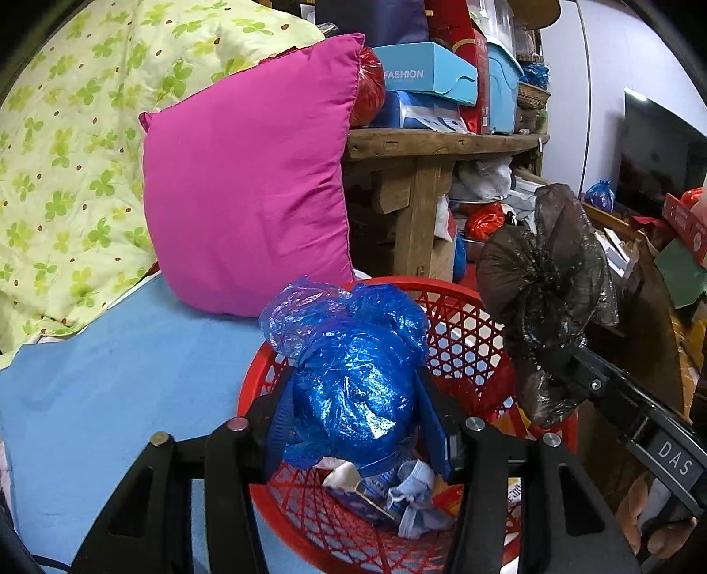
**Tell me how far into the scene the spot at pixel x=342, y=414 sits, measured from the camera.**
About 9.0 centimetres.

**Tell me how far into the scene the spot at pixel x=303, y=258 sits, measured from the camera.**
About 28.7 centimetres.

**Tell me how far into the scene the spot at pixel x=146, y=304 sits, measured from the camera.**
About 46.8 centimetres.

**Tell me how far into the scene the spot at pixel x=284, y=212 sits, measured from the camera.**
About 25.6 centimetres.

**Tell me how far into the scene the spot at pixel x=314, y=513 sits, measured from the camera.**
About 13.3 centimetres.

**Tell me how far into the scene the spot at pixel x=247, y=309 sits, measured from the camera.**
About 35.8 centimetres.

